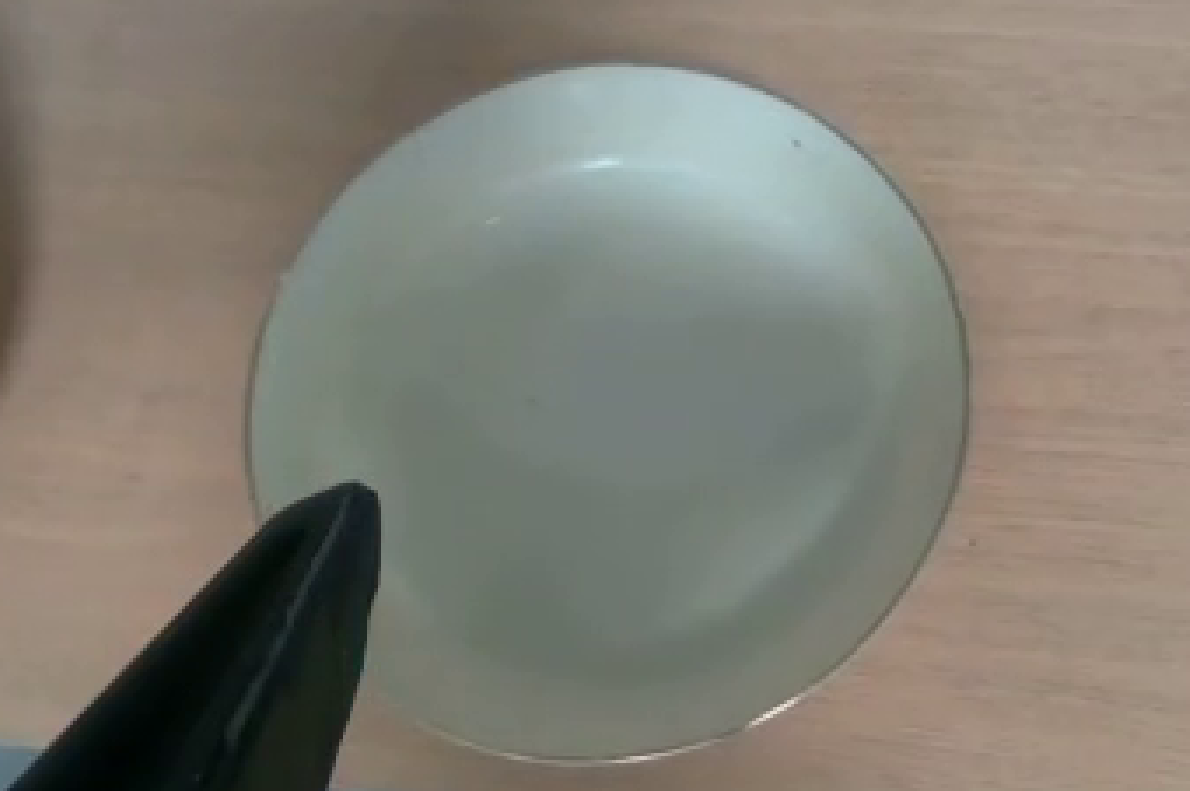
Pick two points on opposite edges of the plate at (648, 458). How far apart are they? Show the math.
Actual size ≈ 15.3 cm
Edge pixels: (434, 119), (799, 696)
Apparent size = sqrt((799 - 434)^2 + (696 - 119)^2) = 683 px
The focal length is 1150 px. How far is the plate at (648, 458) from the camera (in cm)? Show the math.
Depth = focal length * actual size / apparent size = 1150 * 15.3 / 683 = 25.8 cm
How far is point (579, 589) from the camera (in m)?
0.252
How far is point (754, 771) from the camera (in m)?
0.244
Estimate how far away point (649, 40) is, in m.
0.283
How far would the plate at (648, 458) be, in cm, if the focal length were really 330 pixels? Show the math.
Depth = focal length * actual size / apparent size = 330 * 15.3 / 683 = 7.4 cm
